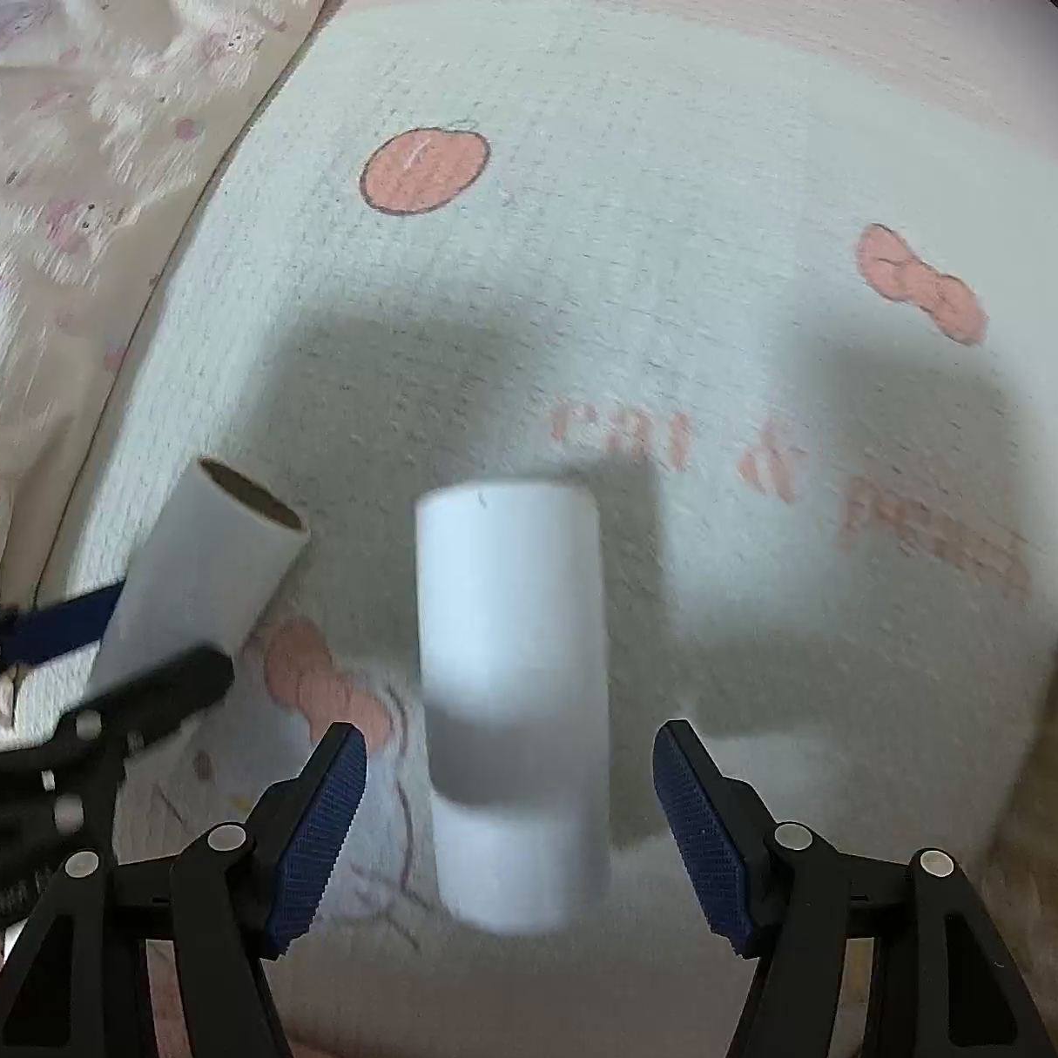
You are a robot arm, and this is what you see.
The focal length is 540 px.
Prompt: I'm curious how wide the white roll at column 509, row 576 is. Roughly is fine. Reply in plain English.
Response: Best guess: 0.04 m.

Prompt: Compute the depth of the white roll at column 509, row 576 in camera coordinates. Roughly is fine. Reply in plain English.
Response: 0.11 m from the camera.

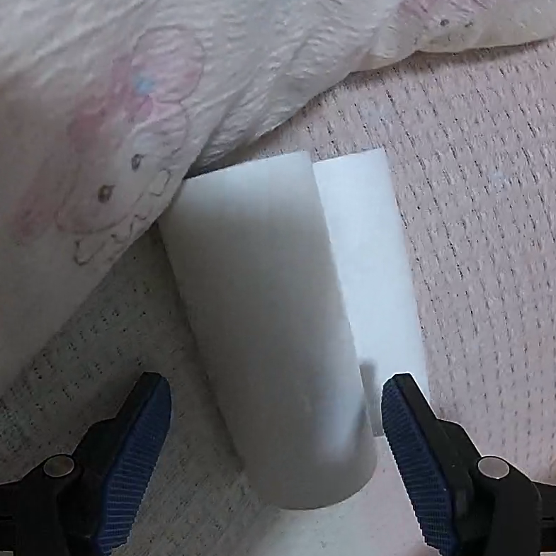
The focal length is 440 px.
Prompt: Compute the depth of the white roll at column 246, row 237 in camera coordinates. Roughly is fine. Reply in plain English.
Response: 0.10 m from the camera.

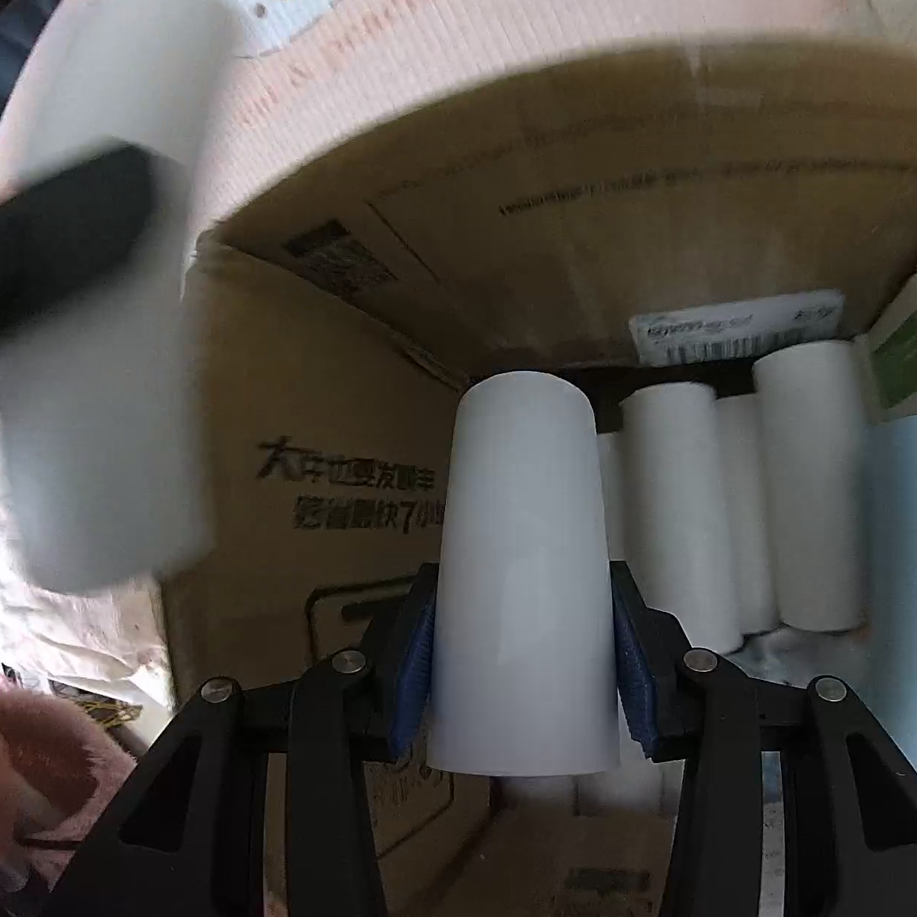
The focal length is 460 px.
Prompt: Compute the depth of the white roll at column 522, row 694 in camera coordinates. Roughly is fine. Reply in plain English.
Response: 0.08 m from the camera.

